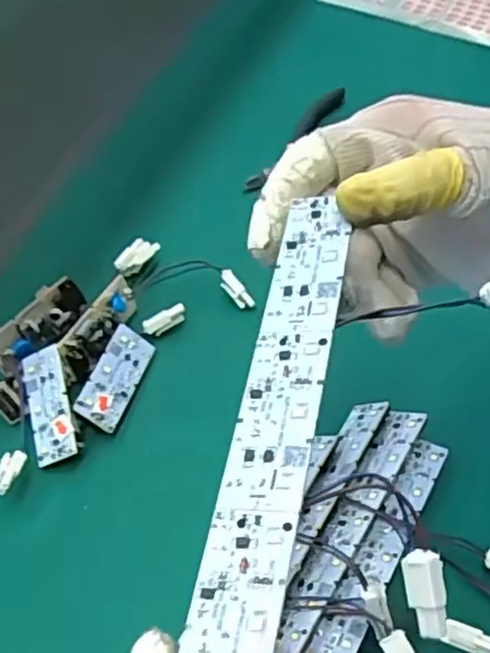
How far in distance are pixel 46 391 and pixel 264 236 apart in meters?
0.174

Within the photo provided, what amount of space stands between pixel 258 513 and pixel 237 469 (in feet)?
0.054

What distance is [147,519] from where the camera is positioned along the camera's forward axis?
35.8cm

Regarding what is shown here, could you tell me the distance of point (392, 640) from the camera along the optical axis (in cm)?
25.8

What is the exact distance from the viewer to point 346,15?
64.3cm

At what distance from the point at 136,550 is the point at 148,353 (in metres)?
0.115

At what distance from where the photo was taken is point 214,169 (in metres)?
0.591

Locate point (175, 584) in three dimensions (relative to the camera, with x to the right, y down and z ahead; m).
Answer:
(-0.038, 0.143, 0.352)

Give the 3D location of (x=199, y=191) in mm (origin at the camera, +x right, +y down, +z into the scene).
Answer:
(-36, -97, 582)

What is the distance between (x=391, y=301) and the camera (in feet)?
0.874

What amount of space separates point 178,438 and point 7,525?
0.337 ft

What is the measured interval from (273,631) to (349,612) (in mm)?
162

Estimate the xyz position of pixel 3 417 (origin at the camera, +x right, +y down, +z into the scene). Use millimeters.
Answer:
(-132, 54, 374)

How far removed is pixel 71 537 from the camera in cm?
35.1

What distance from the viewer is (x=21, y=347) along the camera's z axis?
39.1 cm

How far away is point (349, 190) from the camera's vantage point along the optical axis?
243mm

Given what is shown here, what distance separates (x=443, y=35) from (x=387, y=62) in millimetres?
50

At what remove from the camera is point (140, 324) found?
0.417 meters
